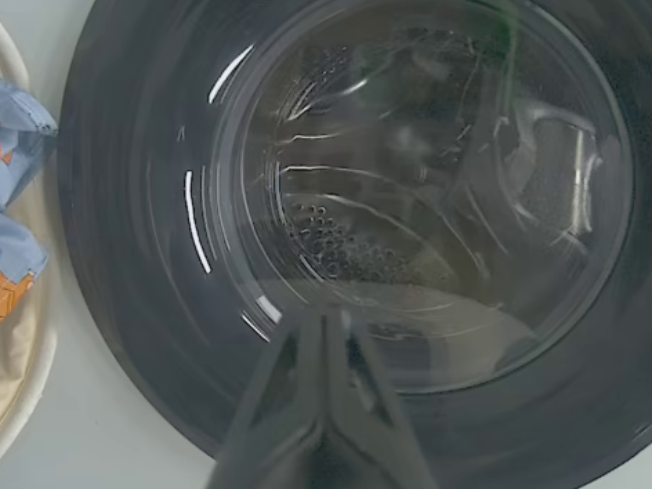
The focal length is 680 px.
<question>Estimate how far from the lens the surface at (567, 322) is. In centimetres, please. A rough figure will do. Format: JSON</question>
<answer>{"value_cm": 50}</answer>
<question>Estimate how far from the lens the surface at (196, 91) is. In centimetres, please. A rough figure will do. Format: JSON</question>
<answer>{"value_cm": 48}</answer>
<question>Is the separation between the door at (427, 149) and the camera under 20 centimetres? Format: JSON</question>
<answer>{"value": false}</answer>
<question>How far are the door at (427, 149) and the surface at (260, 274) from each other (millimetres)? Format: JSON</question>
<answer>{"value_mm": 165}</answer>
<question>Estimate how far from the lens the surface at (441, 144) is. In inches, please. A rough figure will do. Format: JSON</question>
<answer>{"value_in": 20}</answer>
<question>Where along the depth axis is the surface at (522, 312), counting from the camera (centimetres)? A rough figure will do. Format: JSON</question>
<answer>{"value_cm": 51}</answer>
